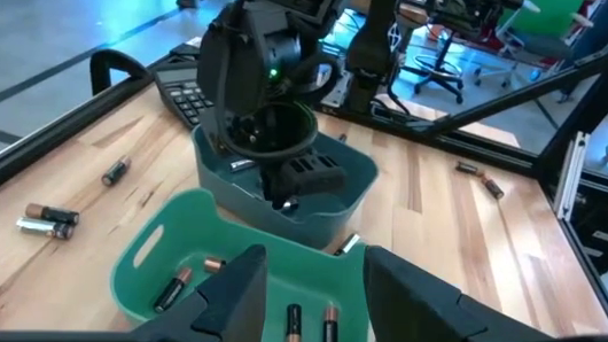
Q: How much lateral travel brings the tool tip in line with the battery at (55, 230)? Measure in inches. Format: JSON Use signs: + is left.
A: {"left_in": 9.3}
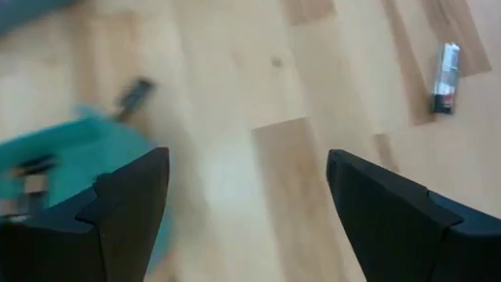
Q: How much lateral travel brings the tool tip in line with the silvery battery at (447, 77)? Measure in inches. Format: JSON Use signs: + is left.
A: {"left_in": -5.9}
